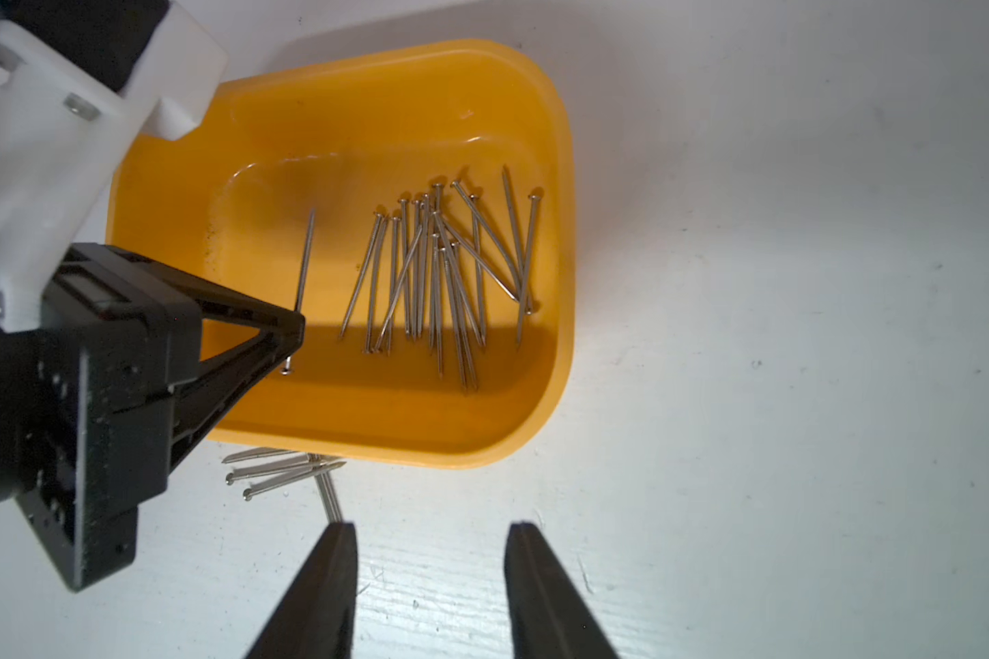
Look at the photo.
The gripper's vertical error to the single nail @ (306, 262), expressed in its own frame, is 2.6 centimeters down.
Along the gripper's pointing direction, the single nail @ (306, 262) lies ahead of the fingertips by 19.2 centimeters.
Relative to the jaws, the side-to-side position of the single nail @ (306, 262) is 7.6 centimeters to the left.
